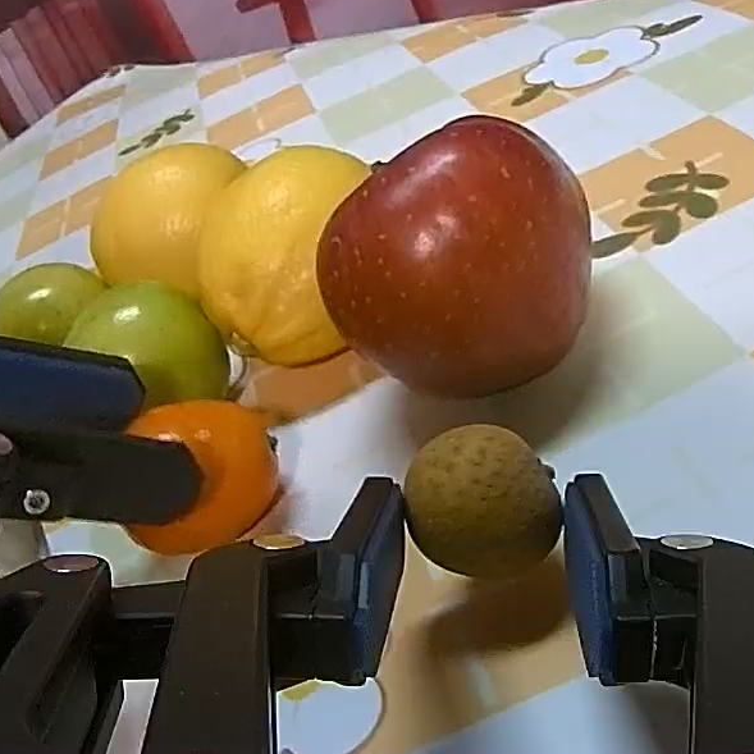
In this photo, which way must the small tan round fruit near 480,493 travel vertically to reach the red apple: up or down?
a) down
b) up
Answer:
b) up
Is the red apple less broad than 3 cm?
a) No
b) Yes
Answer:
a) No
